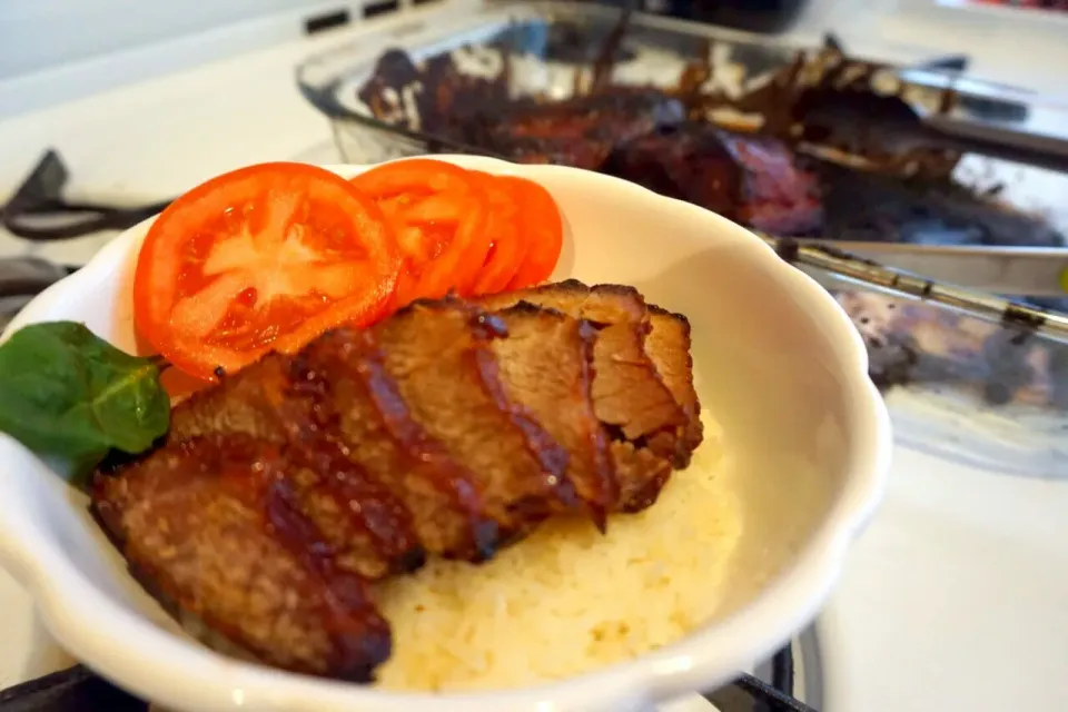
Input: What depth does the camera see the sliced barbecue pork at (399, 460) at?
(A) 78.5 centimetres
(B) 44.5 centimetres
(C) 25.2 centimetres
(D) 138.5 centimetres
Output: C
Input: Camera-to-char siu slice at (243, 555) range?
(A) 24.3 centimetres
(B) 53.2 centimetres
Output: A
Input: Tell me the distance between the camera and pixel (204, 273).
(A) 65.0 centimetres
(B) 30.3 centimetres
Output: B
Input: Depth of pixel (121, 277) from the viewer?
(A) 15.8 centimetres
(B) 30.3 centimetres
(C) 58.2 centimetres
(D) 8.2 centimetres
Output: B
